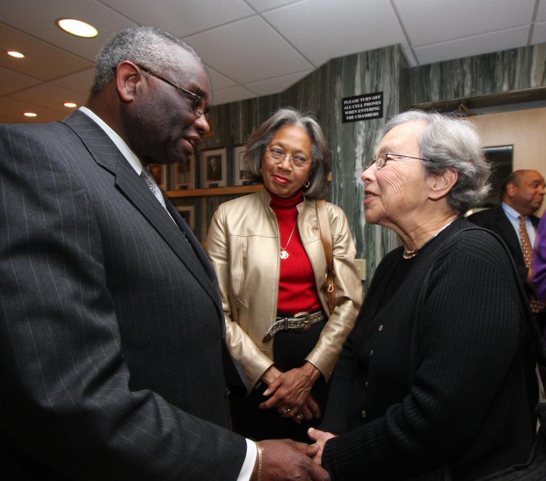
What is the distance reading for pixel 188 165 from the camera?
178 inches

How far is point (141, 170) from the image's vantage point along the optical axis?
102cm

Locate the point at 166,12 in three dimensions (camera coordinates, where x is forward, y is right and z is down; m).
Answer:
(2.48, -0.70, -1.50)

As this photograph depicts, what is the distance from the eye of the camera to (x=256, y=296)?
1.69 meters

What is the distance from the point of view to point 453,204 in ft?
3.98

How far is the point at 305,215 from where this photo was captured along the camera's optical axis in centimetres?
190

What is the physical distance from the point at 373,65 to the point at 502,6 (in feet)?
2.86

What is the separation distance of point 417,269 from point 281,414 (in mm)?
980

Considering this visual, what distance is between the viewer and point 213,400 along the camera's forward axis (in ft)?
3.22

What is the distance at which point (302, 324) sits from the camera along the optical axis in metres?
1.72

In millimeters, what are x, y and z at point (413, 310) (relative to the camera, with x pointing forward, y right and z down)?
(998, 371, 186)

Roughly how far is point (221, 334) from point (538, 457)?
82cm

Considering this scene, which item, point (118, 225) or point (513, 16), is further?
point (513, 16)

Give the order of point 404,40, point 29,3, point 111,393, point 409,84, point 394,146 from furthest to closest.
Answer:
point 409,84 → point 404,40 → point 29,3 → point 394,146 → point 111,393

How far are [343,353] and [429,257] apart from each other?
584 mm

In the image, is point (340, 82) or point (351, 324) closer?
point (351, 324)

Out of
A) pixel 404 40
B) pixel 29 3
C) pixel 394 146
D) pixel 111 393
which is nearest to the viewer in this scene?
pixel 111 393

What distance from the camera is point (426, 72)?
130 inches

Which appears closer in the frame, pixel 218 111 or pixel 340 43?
pixel 340 43

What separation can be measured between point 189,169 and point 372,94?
237 centimetres

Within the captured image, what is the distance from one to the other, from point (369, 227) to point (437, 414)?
222 cm

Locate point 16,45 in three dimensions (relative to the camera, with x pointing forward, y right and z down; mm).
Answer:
(2947, -2008, -1528)

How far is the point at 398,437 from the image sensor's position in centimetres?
91
